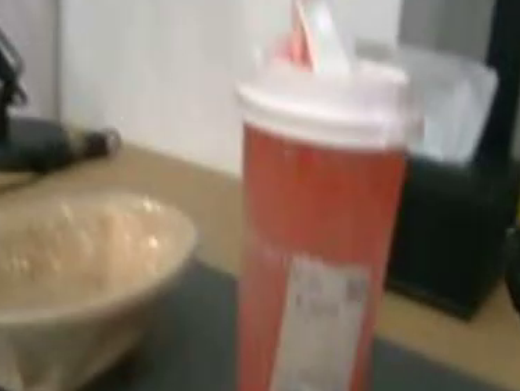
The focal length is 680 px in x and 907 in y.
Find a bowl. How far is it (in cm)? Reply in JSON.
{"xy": [50, 285], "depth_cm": 52.9}
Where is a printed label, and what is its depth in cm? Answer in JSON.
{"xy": [328, 299], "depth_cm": 31.1}
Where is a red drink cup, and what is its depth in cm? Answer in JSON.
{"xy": [324, 139], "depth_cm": 28.8}
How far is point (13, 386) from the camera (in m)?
0.448
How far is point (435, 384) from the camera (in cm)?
50.0
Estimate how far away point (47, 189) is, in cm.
81.8
